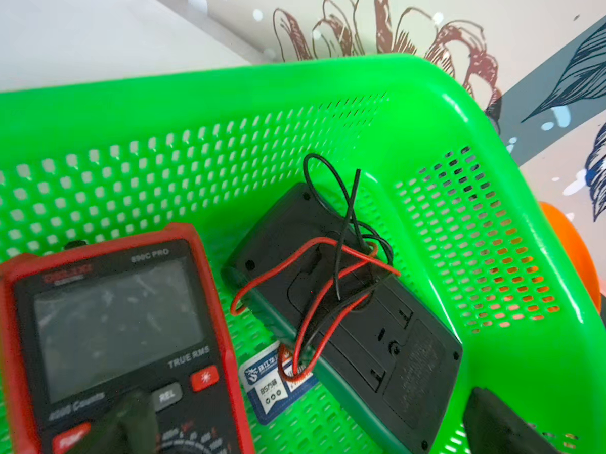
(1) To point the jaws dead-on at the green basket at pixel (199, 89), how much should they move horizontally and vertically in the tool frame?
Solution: 4.7 cm left and 6.6 cm up in the gripper frame.
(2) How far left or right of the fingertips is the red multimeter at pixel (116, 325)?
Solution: Roughly 7.8 cm left.
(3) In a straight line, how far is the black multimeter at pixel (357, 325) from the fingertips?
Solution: My estimate: 11.8 cm.
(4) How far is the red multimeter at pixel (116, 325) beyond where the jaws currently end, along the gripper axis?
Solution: Still 4.1 cm.
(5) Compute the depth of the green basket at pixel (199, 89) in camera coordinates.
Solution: Approximately 14.2 cm.
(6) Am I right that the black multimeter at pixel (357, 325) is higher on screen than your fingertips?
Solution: Yes.
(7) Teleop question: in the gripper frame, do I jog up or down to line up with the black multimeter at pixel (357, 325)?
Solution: In the end effector's frame, the vertical direction toward the black multimeter at pixel (357, 325) is down.
